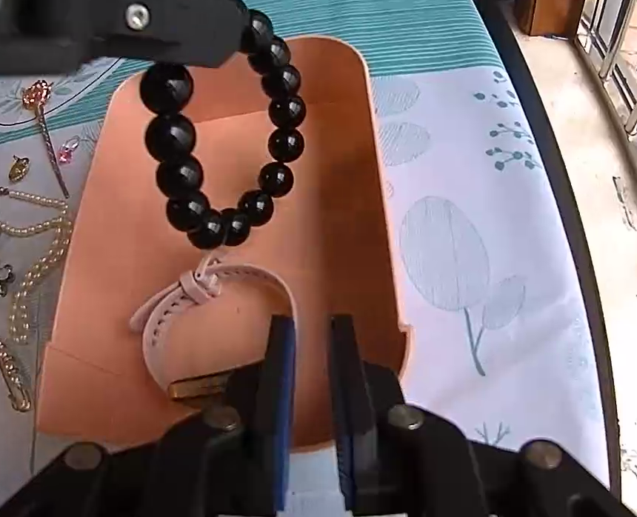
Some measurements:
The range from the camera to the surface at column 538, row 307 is 17.0 centimetres.
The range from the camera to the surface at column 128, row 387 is 18.4 centimetres.
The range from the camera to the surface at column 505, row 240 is 18.5 centimetres.
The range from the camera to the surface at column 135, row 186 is 21.5 centimetres.
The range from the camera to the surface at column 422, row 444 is 7.3 centimetres.
